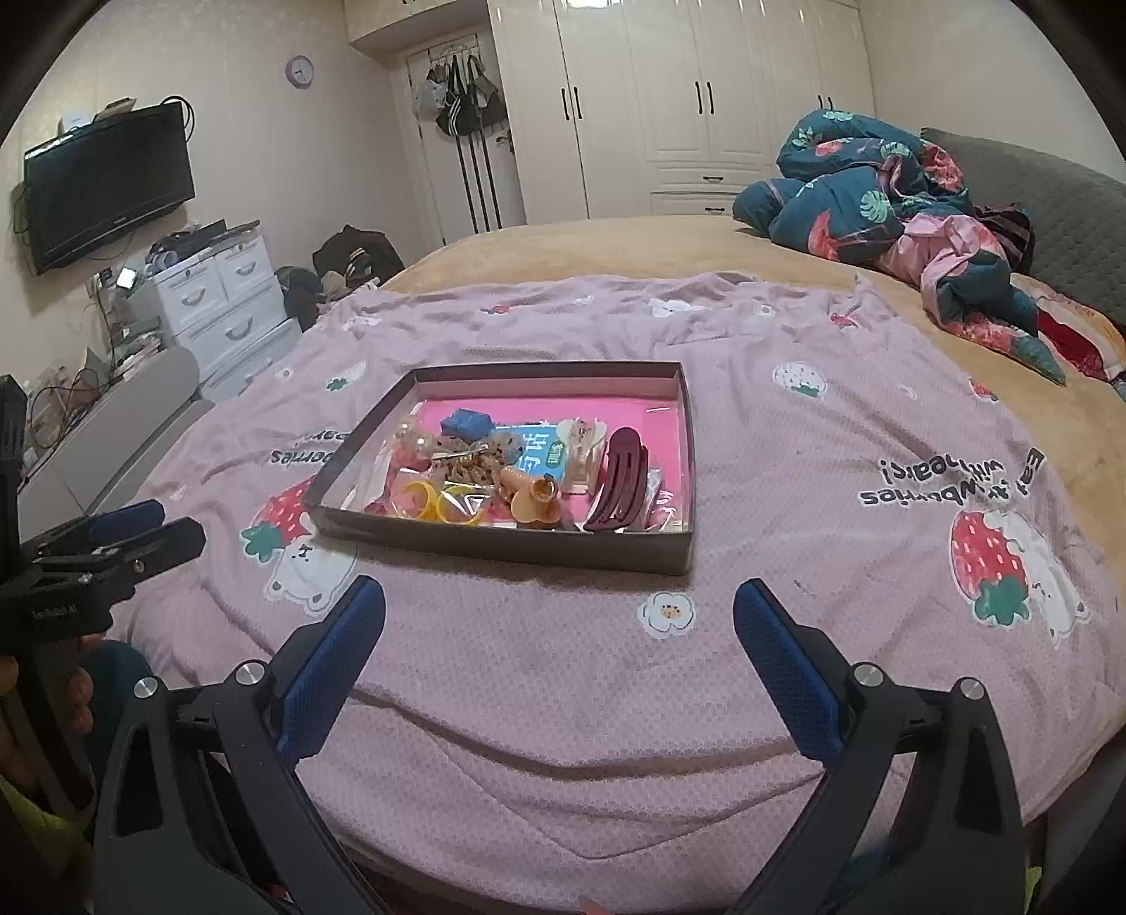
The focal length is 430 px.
- What would you say the width of the maroon clip at pixel 619,478 is? Roughly is fine.
- 4 centimetres
- Could you figure out which of the maroon clip at pixel 619,478 and the crumpled quilt at pixel 880,190 is farther away?
- the crumpled quilt
- I want to know how far the maroon clip at pixel 619,478 is from the crumpled quilt at pixel 880,190. Roughly is fine.
- 112 centimetres
